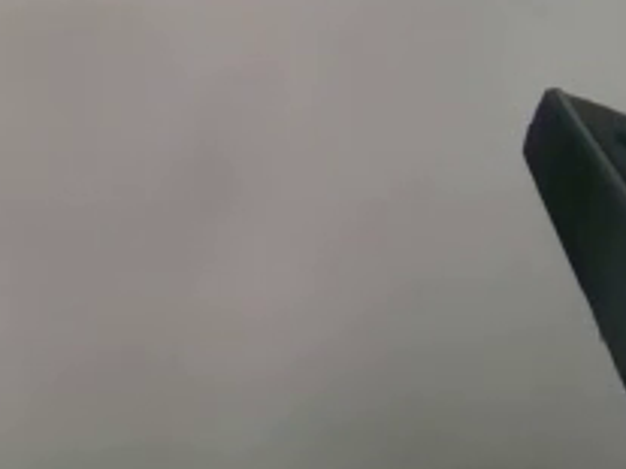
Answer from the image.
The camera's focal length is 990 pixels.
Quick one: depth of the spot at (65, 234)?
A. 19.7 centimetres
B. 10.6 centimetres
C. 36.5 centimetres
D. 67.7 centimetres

C. 36.5 centimetres

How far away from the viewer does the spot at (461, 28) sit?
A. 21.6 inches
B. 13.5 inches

B. 13.5 inches

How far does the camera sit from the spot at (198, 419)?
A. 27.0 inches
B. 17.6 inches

B. 17.6 inches

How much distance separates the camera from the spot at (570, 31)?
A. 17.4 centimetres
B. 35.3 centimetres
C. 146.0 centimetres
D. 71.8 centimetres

B. 35.3 centimetres

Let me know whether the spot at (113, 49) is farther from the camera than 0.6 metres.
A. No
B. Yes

A. No

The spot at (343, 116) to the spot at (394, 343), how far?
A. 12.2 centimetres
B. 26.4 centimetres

A. 12.2 centimetres

